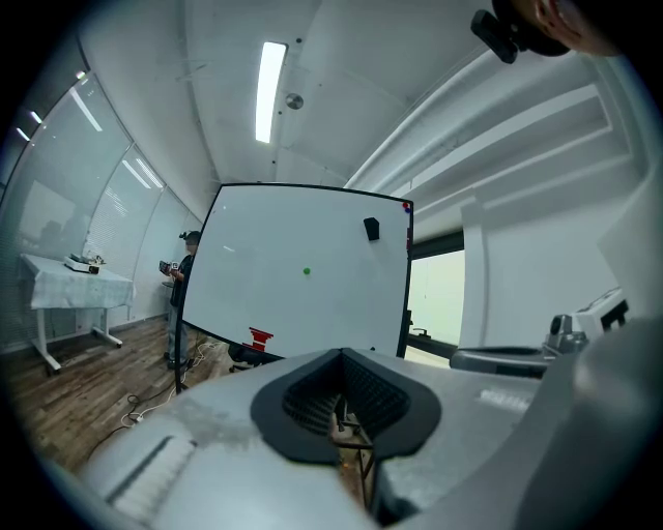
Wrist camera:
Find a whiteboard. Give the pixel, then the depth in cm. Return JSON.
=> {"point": [270, 291], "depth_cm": 70.3}
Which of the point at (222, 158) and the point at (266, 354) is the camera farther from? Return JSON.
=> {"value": "point at (222, 158)"}
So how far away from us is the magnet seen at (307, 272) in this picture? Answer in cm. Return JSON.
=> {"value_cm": 71.4}
